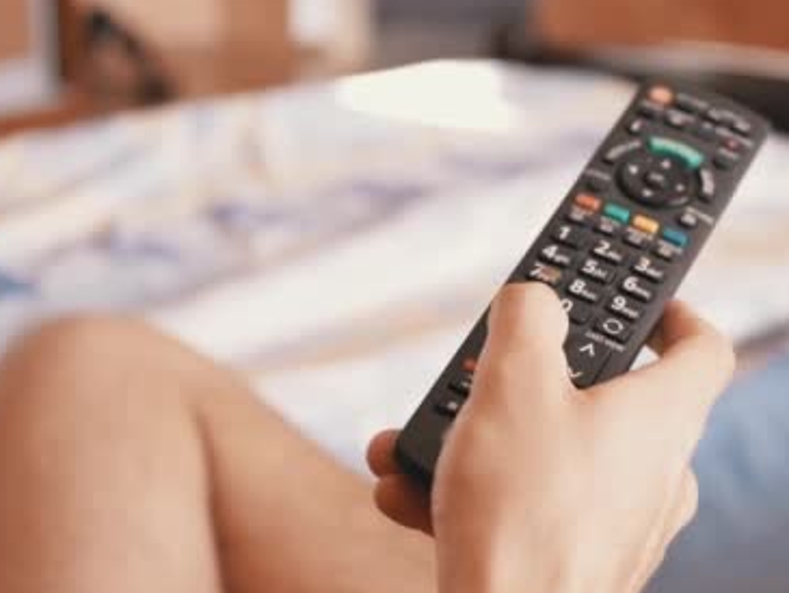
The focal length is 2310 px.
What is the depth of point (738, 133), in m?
0.93
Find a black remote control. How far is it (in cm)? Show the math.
Position in the image: (617, 245)
Edge pixels: (418, 479), (733, 102)
Size in the image = sqrt((733 - 418)^2 + (479 - 102)^2) = 491 px
Real size: about 18.7 cm
Distance = focal length * real size / size in the image = 2310 * 18.7 / 491 = 88.0 cm
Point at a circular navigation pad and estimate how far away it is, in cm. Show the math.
Position in the image: (656, 180)
Edge pixels: (619, 169), (692, 189)
Size in the image = sqrt((692 - 619)^2 + (189 - 169)^2) = 76 px
Real size: about 2.9 cm
Distance = focal length * real size / size in the image = 2310 * 2.9 / 76 = 88.1 cm
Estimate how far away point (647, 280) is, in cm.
85.2
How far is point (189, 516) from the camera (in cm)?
96.9
